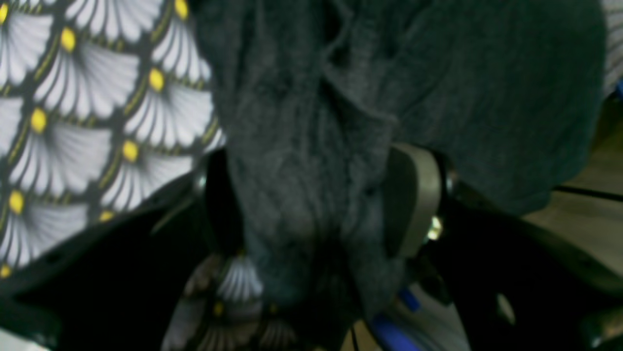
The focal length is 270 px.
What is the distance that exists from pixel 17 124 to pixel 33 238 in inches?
1.48

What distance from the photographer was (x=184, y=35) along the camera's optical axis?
95 mm

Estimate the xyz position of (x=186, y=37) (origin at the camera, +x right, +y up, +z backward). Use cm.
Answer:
(-4.7, 5.1, -9.5)

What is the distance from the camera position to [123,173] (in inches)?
3.76

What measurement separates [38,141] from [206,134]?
5.1cm

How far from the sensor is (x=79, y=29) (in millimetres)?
83

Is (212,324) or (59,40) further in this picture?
(212,324)

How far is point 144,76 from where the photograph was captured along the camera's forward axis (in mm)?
93

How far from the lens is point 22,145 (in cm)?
8.2

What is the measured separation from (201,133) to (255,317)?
9.0 centimetres

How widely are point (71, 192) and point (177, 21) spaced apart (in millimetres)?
70

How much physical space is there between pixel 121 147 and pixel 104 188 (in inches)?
0.63

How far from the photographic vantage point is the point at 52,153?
8.6 cm

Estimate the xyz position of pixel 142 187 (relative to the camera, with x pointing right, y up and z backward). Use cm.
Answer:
(-6.5, -0.3, -9.9)

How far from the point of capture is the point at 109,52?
88 millimetres

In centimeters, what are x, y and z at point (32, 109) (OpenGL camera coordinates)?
(-9.0, 2.2, -8.2)

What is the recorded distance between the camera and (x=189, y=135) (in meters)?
0.10

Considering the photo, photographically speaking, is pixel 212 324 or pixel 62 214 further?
pixel 212 324

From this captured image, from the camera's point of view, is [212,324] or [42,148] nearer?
[42,148]

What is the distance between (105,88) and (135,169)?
0.03 metres

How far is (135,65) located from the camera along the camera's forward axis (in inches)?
3.60
